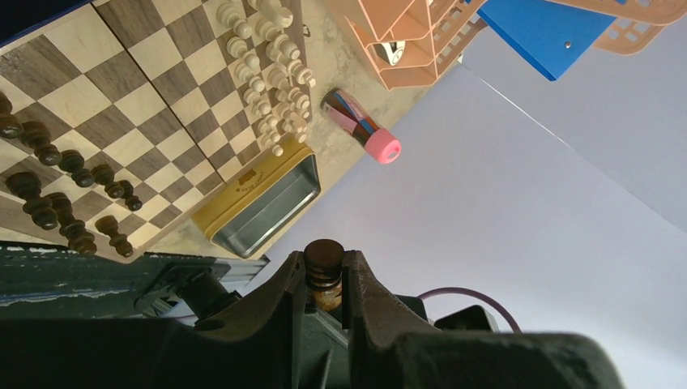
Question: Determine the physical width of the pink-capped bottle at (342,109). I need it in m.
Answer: Approx. 0.037 meters

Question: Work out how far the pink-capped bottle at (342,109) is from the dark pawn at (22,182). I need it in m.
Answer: Approx. 0.361 meters

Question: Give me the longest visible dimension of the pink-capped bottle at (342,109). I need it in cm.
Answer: Approx. 13.7 centimeters

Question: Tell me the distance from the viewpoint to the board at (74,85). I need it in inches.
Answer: Approx. 8.3 inches

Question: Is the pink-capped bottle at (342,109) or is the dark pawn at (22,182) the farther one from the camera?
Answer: The pink-capped bottle

